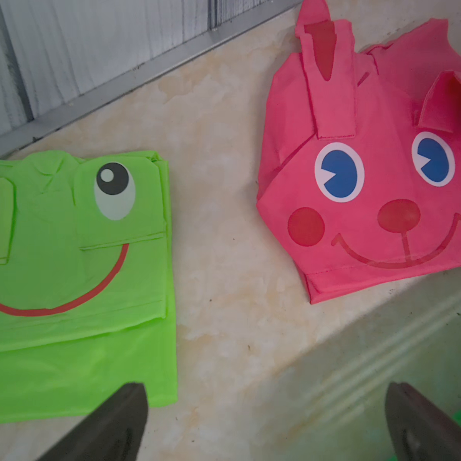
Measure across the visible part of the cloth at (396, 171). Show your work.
True size ≈ 26.5 cm
Opposite edges: (378, 283), (421, 25)
Apparent size = √((421 − 378)² + (283 − 25)²) = 262 px
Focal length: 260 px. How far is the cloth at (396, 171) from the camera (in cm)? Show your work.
Distance from the camera = focal length × true size / apparent size = 260 × 26.5 / 262 = 26.3 cm
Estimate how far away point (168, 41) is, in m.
0.28
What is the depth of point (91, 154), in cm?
26.4
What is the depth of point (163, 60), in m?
0.28
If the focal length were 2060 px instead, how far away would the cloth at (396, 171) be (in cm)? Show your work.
Distance from the camera = focal length × true size / apparent size = 2060 × 26.5 / 262 = 208.4 cm
